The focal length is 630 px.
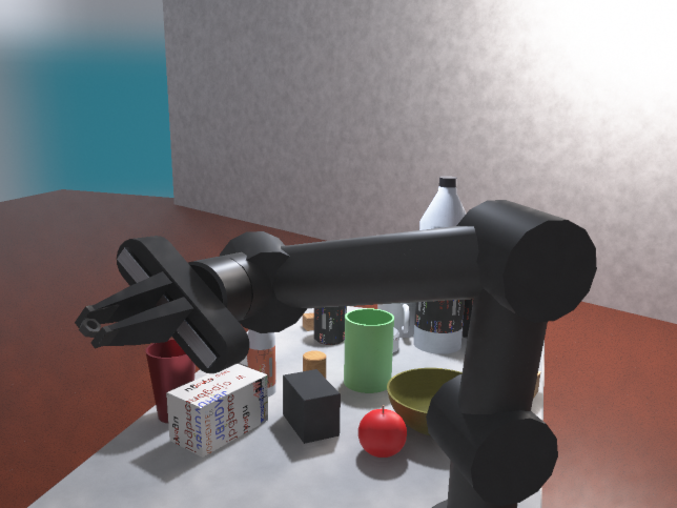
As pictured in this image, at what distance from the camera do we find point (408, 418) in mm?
835

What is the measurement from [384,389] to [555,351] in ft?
6.336

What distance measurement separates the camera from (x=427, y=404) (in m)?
0.931

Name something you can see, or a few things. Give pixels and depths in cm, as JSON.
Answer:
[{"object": "cup", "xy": [167, 372], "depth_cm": 85.3}, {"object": "nut", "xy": [89, 331], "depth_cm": 46.1}, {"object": "box", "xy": [217, 408], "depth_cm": 80.7}]

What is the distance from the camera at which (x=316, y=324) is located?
3.813 ft

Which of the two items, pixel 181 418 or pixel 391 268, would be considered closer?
pixel 391 268

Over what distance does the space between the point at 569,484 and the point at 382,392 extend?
1085mm

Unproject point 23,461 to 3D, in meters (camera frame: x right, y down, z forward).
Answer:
(-0.928, 0.611, 1.847)

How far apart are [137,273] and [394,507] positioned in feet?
1.296

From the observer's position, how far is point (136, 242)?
556 millimetres

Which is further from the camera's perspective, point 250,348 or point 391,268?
point 250,348

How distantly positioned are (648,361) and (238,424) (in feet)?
7.524

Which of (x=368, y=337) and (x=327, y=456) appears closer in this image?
(x=327, y=456)

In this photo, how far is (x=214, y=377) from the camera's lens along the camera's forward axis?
34.13 inches

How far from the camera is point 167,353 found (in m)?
0.910

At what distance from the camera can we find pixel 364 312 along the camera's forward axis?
1.027 m

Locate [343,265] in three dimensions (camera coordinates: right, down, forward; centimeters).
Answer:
(0.4, 1.1, 60.2)

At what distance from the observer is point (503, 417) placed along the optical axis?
0.550 metres
